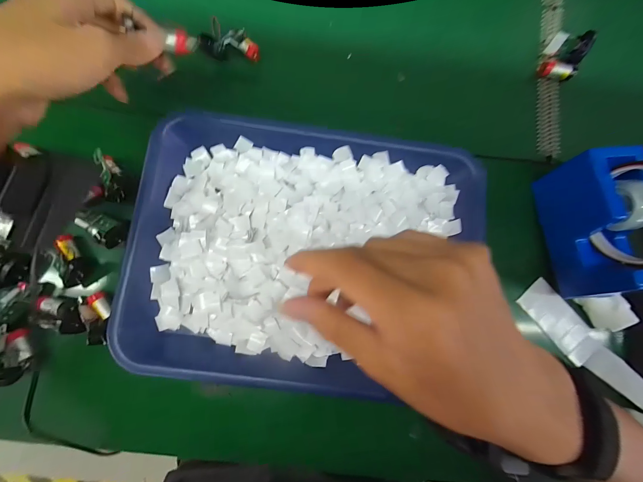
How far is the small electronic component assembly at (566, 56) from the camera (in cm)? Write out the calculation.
Opposite edges: (591, 29), (560, 82)
Actual size ≈ 7.2 cm
Apparent size = √((591 - 560)² + (82 - 29)²) = 61 px
Focal length ≈ 280 px
Distance from the camera = focal length · actual size / apparent size = 280 · 7.2 / 61 = 33.0 cm
